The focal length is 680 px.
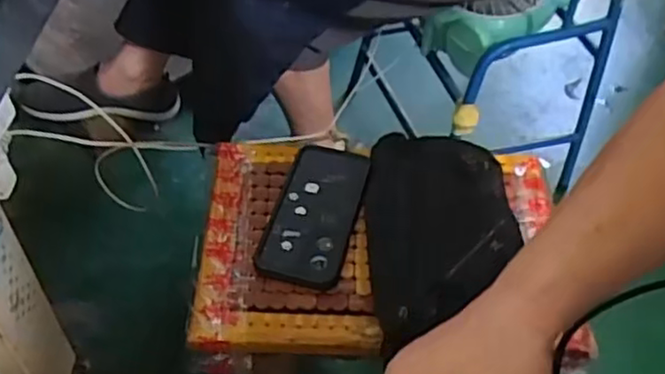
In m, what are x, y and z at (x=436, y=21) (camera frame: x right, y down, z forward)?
(0.175, -0.276, 1.153)

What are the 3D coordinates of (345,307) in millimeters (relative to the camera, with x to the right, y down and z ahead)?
(12, 108, 604)

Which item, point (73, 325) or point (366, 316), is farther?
point (73, 325)

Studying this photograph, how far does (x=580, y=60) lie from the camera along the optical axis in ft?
5.675

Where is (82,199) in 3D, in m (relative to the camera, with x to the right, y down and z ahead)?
(-0.461, 0.024, 1.238)

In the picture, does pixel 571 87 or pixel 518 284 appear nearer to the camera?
pixel 518 284

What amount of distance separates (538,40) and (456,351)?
852 mm

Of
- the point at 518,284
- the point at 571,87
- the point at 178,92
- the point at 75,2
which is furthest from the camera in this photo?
the point at 571,87

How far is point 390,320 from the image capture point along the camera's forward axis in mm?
545

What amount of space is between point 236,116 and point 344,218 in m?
0.550

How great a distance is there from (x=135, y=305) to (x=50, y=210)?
230mm

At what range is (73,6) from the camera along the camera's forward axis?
4.893ft

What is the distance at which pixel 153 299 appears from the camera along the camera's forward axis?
1.196m

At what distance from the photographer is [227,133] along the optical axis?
1.225m

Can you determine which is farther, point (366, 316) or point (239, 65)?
point (239, 65)

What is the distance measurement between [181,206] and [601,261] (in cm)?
104.5

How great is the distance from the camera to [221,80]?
3.497ft

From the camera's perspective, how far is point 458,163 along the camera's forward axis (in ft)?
2.304

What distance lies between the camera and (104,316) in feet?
3.705

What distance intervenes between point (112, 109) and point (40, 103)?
128 millimetres

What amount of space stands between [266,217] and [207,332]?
137 millimetres

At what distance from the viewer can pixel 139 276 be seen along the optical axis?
1.213 m

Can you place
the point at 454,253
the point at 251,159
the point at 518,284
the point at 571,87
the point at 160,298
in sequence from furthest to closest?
1. the point at 571,87
2. the point at 160,298
3. the point at 251,159
4. the point at 454,253
5. the point at 518,284
